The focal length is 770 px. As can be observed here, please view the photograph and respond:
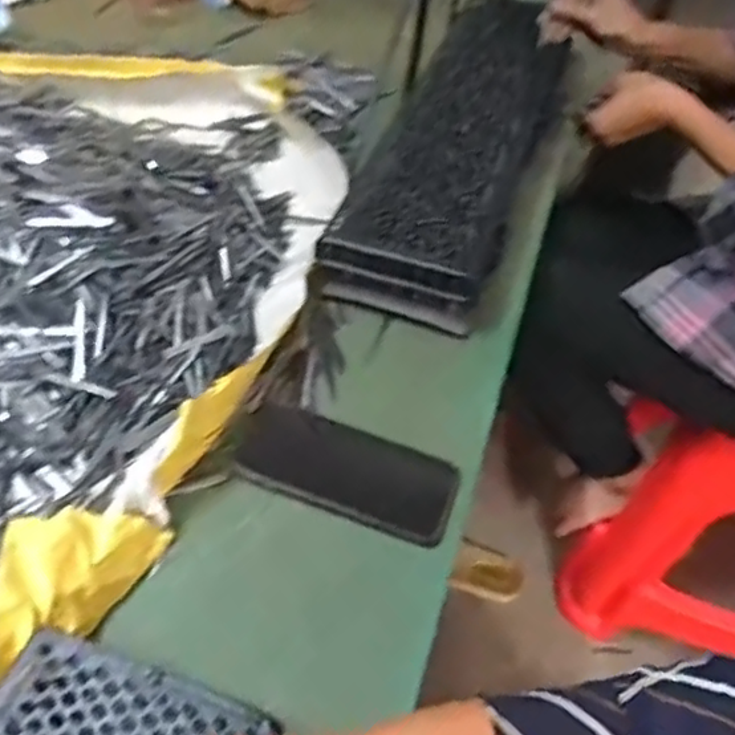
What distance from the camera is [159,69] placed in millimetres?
893

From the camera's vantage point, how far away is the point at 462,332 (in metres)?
0.706

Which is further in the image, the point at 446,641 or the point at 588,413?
the point at 446,641

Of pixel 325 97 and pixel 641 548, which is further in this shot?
pixel 641 548

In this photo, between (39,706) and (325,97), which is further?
(325,97)

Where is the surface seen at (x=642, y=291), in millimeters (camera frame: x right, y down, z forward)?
(297, -82, 839)

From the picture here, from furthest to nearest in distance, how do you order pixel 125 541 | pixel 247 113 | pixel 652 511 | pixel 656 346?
pixel 652 511 > pixel 247 113 > pixel 656 346 > pixel 125 541

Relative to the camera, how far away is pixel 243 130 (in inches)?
35.70

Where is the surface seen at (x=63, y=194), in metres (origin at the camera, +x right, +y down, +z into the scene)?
(-0.272, -0.155, 0.685)

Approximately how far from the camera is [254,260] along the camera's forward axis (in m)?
0.745

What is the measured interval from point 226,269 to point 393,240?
0.156 metres

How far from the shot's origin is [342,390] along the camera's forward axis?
67.7cm

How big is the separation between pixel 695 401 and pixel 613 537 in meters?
0.336

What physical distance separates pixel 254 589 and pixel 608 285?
0.525 m

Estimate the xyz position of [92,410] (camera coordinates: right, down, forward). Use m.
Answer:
(-0.210, 0.033, 0.584)

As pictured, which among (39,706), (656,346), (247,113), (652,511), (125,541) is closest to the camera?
(39,706)

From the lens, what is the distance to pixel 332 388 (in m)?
0.670

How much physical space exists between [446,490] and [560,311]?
396mm

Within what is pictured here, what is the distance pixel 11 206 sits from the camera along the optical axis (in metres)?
0.663

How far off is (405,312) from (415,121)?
217 mm

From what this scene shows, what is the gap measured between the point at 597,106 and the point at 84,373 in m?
0.641

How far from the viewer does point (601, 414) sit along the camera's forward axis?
3.272 ft

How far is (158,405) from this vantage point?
597 mm
